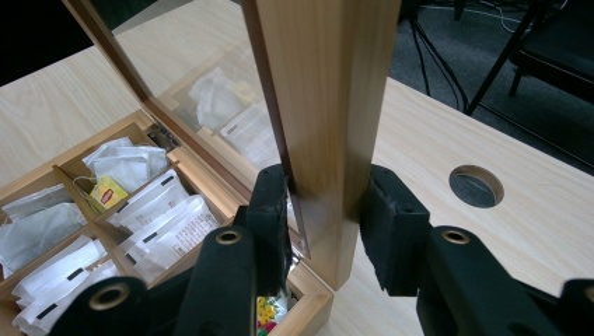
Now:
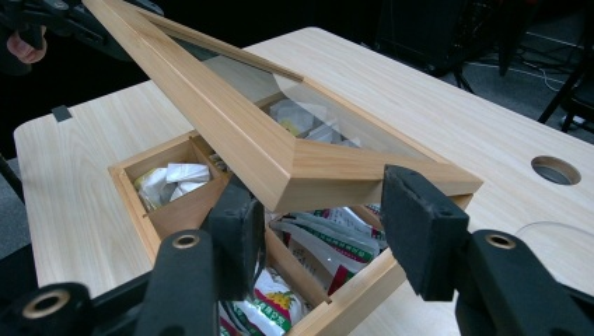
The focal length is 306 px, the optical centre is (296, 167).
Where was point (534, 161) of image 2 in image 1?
[454, 172]
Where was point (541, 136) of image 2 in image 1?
[466, 135]
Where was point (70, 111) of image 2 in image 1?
out of view
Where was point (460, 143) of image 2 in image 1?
hidden
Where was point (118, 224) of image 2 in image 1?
out of view
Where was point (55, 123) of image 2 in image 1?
out of view
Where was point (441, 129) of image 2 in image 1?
hidden
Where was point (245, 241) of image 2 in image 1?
on the gripper
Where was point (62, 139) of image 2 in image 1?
out of view
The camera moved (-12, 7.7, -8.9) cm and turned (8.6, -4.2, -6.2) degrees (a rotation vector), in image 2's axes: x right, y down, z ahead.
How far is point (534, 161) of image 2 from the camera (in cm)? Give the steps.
Same point in image 1: (454, 172)
Lens distortion: small
With the camera's turn undone = (454, 172) rotated by (-8.6, 4.2, 6.2) degrees = (483, 239)
Parallax in y = 239 - 161 = 78 px
Pixels from centre = 239 - 167 = 72 px
Depth = (focal length · move down - pixels from centre · move ahead) / parallax = (306 · 7.7 - 72 · (-8.9)) / 78 = (2356.2 - (-640.8)) / 78 = 2997 / 78 = 38.4 cm
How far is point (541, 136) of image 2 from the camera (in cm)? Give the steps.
Same point in image 1: (466, 135)
Lens distortion: small
With the camera's turn undone = (466, 135) rotated by (-8.6, 4.2, 6.2) degrees = (497, 201)
Parallax in y = 201 - 136 = 65 px
Pixels from centre = 201 - 167 = 34 px
Depth = (focal length · move down - pixels from centre · move ahead) / parallax = (306 · 7.7 - 34 · (-8.9)) / 65 = (2356.2 - (-302.6)) / 65 = 2658.8 / 65 = 40.9 cm
